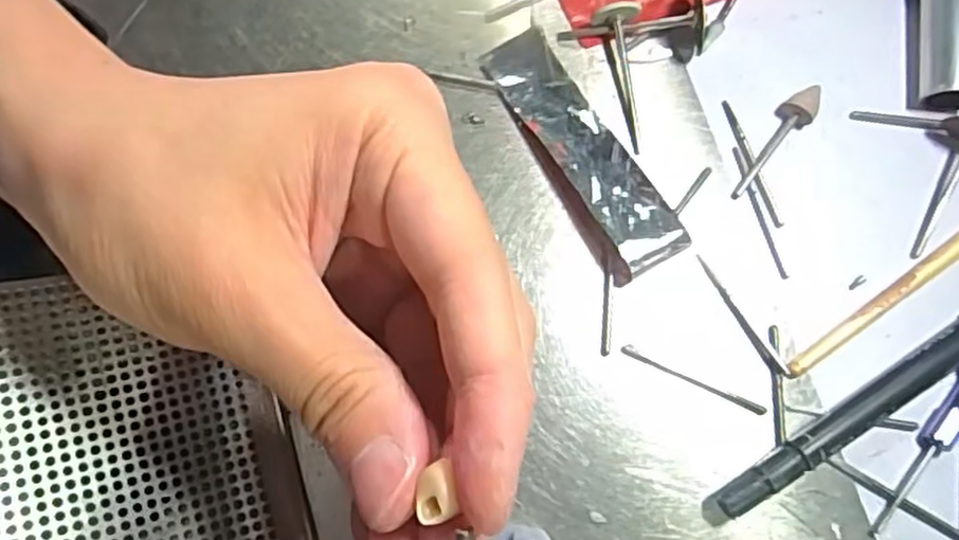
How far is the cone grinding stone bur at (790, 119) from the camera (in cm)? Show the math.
Edge pixels: (820, 100), (731, 193)
Physical span ≈ 4.0 cm
Span in pixels = √((820 - 731)² + (193 - 100)²) = 129 px
Focal length ≈ 730 px
Depth = focal length · physical span / span in pixels = 730 · 4.0 / 129 = 22.6 cm
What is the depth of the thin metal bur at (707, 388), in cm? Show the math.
Edge pixels: (621, 348), (766, 413)
Physical span ≈ 4.6 cm
Span in pixels = √((766 - 621)² + (413 - 348)²) = 159 px
Depth = focal length · physical span / span in pixels = 730 · 4.6 / 159 = 21.1 cm
